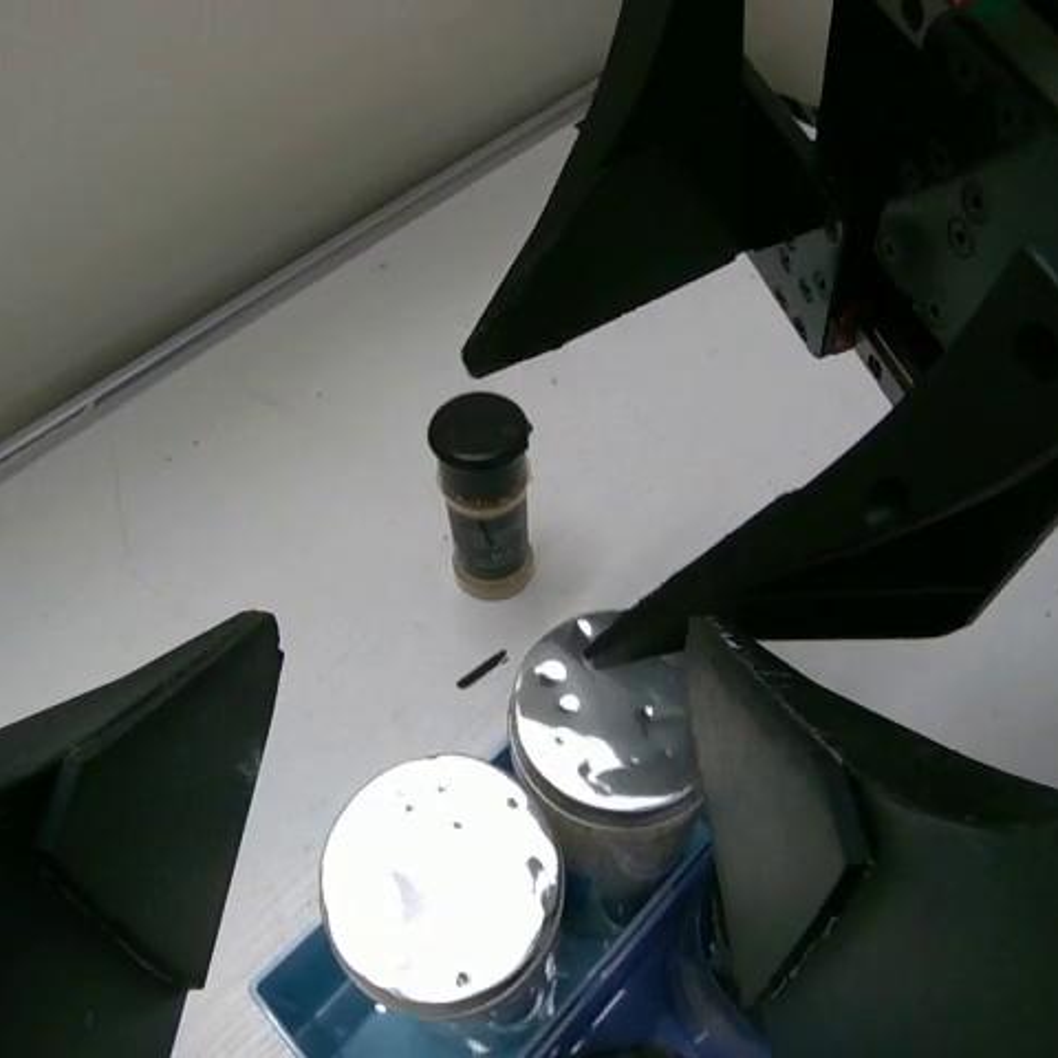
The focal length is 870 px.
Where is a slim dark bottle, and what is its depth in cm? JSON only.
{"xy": [481, 499], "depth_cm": 35.9}
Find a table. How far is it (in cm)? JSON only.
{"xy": [239, 463], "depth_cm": 48.0}
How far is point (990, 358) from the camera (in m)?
0.110
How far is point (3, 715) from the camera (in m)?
0.400
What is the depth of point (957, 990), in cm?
6.2
